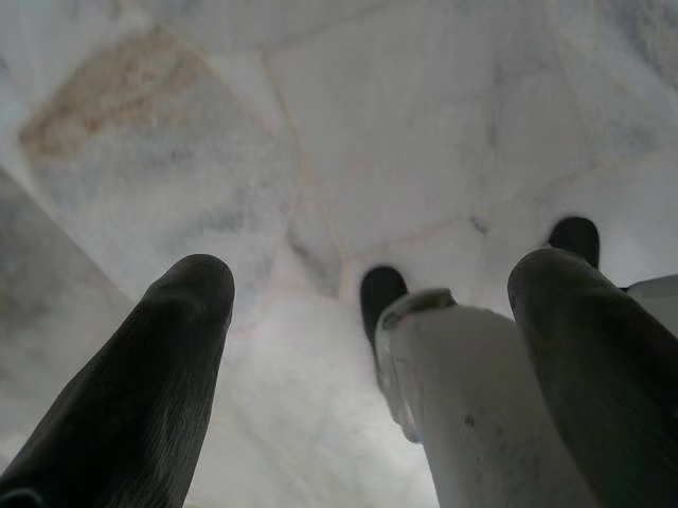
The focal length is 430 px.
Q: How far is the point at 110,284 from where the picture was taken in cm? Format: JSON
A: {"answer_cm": 60.8}
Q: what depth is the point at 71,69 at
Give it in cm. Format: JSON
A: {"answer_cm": 58.0}
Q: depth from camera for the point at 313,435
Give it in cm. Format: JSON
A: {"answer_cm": 62.3}
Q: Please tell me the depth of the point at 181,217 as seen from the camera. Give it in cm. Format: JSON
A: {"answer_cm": 60.0}
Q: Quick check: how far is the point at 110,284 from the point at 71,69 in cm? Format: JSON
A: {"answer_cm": 29.7}
